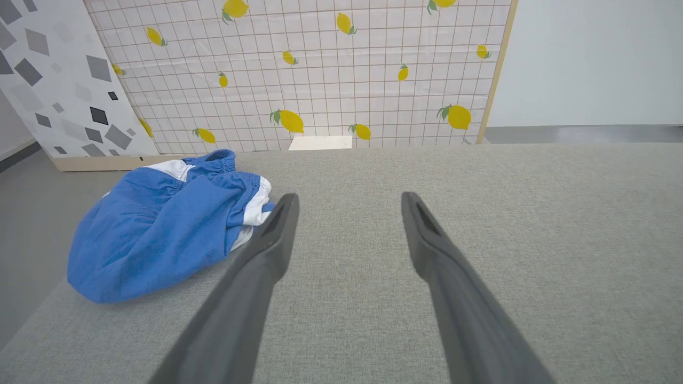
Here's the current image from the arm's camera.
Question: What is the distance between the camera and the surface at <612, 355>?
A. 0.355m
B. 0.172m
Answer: B

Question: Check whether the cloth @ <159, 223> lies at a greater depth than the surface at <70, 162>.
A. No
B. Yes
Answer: A

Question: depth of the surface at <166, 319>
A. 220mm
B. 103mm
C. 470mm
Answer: A

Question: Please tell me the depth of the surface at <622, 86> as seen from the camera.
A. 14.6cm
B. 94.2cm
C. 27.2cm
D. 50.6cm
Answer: B

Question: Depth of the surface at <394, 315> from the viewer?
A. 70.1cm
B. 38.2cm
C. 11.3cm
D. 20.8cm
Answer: D

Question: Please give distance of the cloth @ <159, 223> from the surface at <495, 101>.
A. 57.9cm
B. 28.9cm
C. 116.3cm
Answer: C

